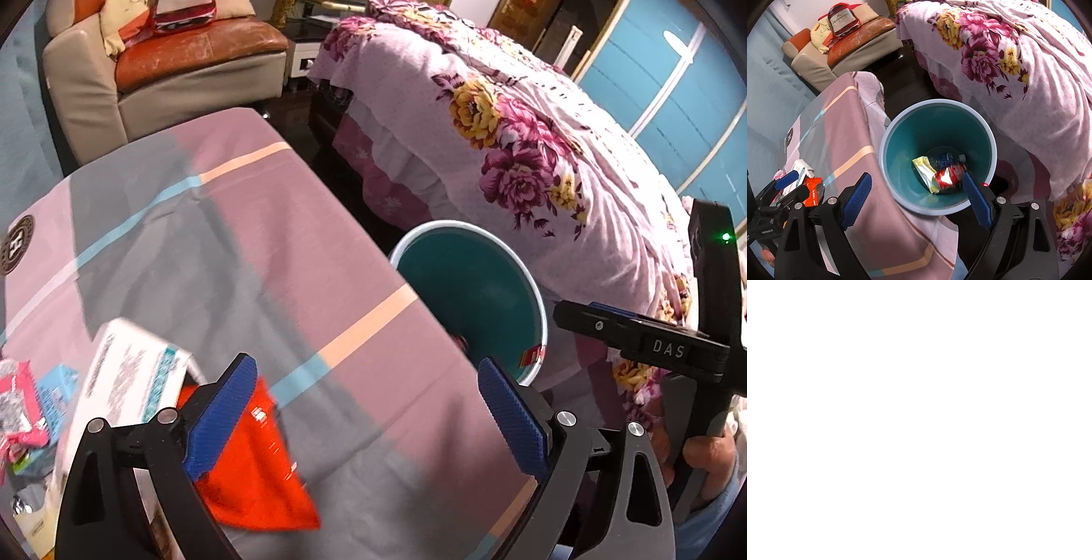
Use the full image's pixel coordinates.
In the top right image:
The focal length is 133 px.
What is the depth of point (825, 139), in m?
0.269
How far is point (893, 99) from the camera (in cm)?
97.1
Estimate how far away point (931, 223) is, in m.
0.264
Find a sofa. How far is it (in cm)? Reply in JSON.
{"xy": [843, 53], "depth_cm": 77.8}
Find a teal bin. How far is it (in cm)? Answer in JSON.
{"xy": [898, 155], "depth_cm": 33.4}
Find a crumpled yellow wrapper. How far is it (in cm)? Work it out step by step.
Location: (926, 172)
Edges: (918, 157), (939, 192)
Size in pixels = √((939 − 918)² + (192 − 157)²) = 41 px
Real size ≈ 12.8 cm
Depth = focal length × real size ÷ size in pixels = 133 × 12.8 ÷ 41 = 41.5 cm
